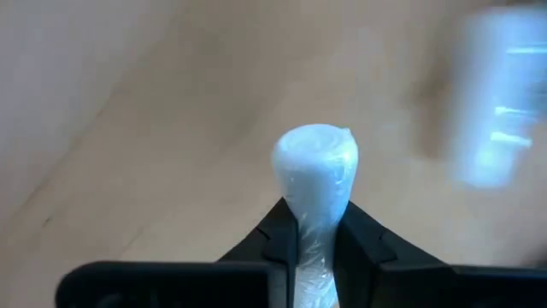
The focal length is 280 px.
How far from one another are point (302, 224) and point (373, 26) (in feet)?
0.27

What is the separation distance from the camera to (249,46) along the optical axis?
0.341 ft

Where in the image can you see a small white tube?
(314, 174)

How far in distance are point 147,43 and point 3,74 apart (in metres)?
0.05

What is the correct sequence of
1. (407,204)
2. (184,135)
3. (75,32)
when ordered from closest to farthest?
(75,32)
(184,135)
(407,204)

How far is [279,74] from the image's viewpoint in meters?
0.11

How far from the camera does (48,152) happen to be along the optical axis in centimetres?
10.4

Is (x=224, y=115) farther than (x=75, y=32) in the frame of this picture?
Yes

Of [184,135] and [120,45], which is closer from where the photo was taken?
[120,45]

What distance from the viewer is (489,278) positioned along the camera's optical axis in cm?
3.4

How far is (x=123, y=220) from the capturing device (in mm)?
127

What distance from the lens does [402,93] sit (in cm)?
12.8

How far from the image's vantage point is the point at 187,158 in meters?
0.12

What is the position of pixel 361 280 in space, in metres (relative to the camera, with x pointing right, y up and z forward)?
(0.019, -0.028, 0.062)

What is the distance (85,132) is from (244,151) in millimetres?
63

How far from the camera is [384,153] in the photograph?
0.463 feet

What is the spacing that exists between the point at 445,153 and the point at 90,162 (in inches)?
6.79

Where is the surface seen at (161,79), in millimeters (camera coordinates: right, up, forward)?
(-42, 28, 102)
